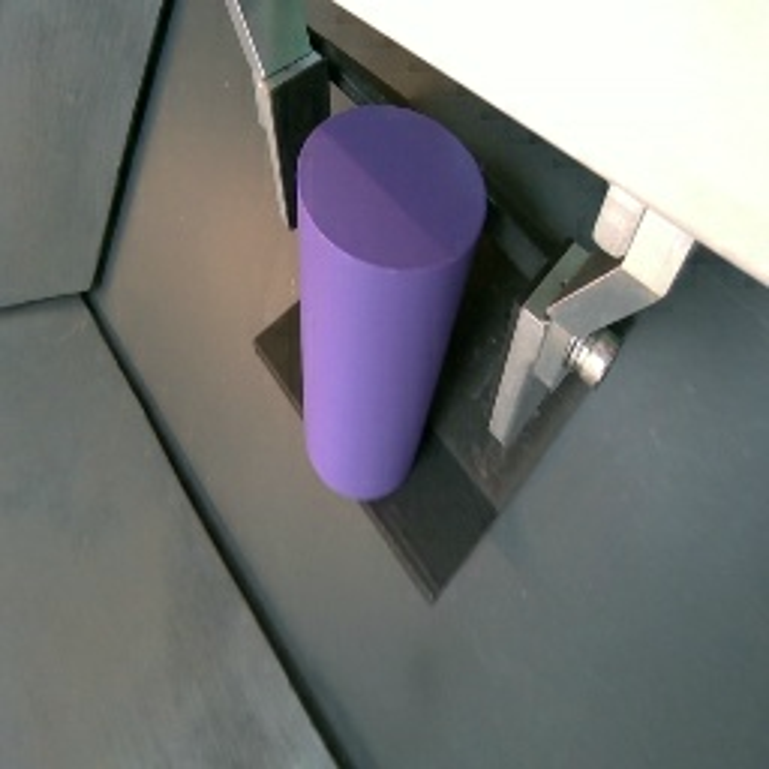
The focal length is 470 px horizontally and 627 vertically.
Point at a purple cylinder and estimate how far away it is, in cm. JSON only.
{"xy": [395, 205], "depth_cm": 11.7}
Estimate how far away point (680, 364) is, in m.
0.163
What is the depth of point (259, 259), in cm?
26.4
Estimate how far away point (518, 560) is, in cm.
20.0
